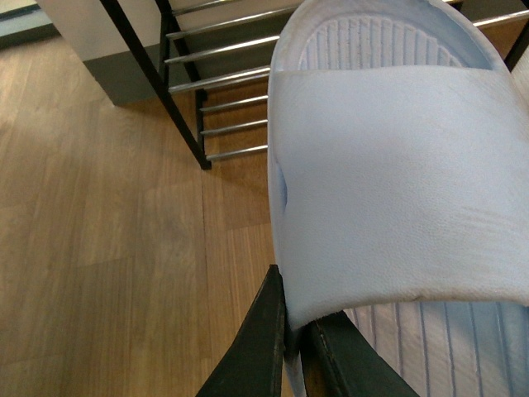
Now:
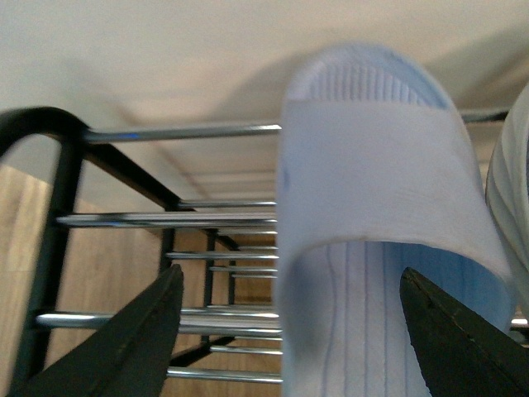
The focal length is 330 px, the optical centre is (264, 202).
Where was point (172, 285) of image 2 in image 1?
on the gripper
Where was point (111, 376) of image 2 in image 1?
on the gripper
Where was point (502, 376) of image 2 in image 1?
on the gripper
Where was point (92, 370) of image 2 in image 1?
on the gripper
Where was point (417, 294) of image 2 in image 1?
on the gripper
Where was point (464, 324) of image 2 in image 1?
on the gripper
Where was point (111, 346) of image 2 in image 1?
on the gripper
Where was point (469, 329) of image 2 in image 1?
on the gripper
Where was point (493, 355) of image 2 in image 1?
on the gripper
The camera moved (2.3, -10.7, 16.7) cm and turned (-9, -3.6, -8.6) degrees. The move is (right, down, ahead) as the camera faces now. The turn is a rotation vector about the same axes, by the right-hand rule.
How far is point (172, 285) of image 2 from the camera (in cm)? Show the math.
Same point in image 1: it moves with the camera, so can't triangulate
Depth ≈ 8.9 cm
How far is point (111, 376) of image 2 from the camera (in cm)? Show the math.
Same point in image 1: it moves with the camera, so can't triangulate
Depth ≈ 6.2 cm
